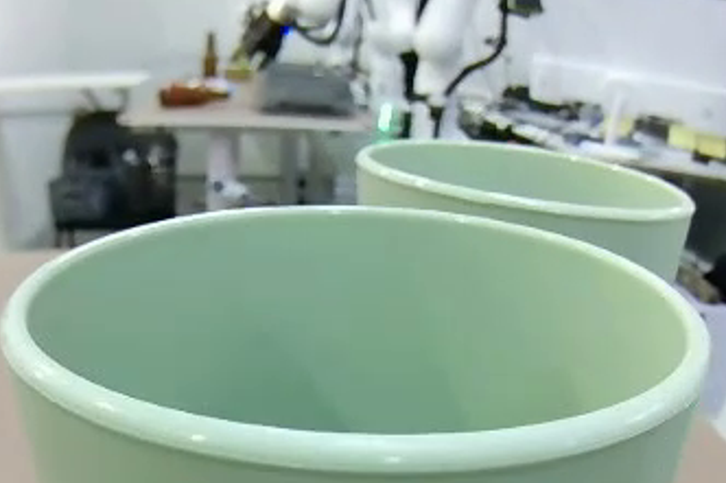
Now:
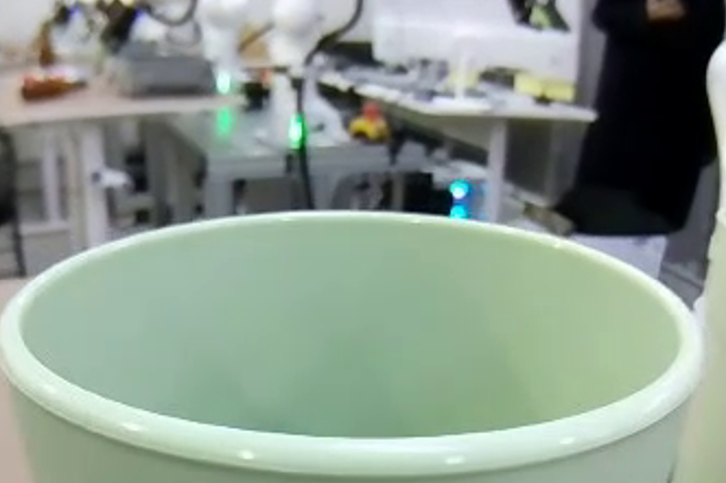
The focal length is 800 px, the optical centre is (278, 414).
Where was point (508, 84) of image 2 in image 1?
[663, 135]
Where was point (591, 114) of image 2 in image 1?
out of view
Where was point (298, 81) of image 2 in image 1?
[437, 110]
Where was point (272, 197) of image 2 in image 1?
hidden
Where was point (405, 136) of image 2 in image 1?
hidden
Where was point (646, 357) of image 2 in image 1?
on the gripper
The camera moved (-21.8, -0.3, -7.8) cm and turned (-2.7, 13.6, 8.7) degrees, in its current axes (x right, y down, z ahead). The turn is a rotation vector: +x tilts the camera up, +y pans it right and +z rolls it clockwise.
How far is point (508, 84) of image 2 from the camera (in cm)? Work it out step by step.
Match in image 1: (663, 135)
Lens distortion: too large to triangulate
Depth ≈ 212.5 cm
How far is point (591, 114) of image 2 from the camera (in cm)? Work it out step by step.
Match in image 1: out of view, so can't triangulate
Depth ≈ 202.6 cm
